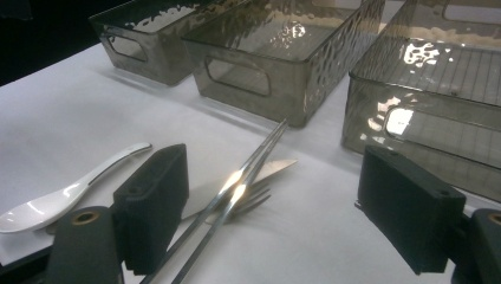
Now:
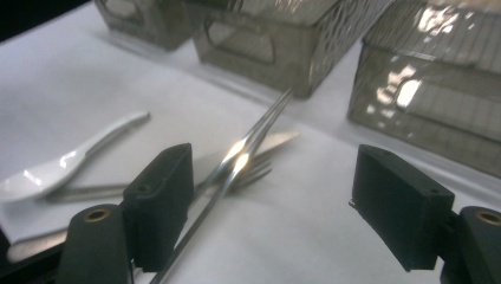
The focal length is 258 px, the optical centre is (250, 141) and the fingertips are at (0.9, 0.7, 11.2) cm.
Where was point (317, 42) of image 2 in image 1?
[309, 75]
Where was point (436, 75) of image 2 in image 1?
[421, 103]
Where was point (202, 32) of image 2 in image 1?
[202, 68]
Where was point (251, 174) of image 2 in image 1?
[250, 201]
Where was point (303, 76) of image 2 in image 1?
[297, 107]
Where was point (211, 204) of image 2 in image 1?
[212, 231]
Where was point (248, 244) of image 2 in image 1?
[249, 271]
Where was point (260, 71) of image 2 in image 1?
[257, 103]
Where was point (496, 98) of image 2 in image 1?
[480, 124]
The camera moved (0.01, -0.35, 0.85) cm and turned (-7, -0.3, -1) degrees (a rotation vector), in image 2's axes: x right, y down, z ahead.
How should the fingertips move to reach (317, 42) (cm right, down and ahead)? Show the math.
Same point in image 1: (309, 75)
Lens distortion: small
Corrected for the turn = (309, 75) rotated by (7, 0.3, 1) degrees = (314, 41)
Parallax in x = 314 - 317 = -3 px, too small to triangulate
Estimated depth ~ 21.1 cm
Right of the camera = (x - centre x) * depth / focal length = (317 - 250) * 21.1 / 258 = 5.5 cm
Down from the camera = (y - centre y) * depth / focal length = (42 - 141) * 21.1 / 258 = -8.1 cm
Offset = (right, down, depth) - fingertips = (5.5, -8.1, 21.1) - (0.9, 0.7, 11.2) = (4.6, -8.8, 9.9) cm
Between the fingers? no
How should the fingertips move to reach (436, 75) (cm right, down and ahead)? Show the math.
Same point in image 1: (421, 103)
Lens distortion: small
Corrected for the turn = (421, 103) rotated by (7, 0.3, 1) degrees = (428, 73)
Parallax in x = 428 - 436 = -8 px, too small to triangulate
Estimated depth ~ 15.7 cm
Right of the camera ~ 11.5 cm
Down from the camera ~ -4.1 cm
Offset = (right, down, depth) - fingertips = (11.5, -4.1, 15.7) - (0.9, 0.7, 11.2) = (10.6, -4.8, 4.5) cm
Between the fingers? no
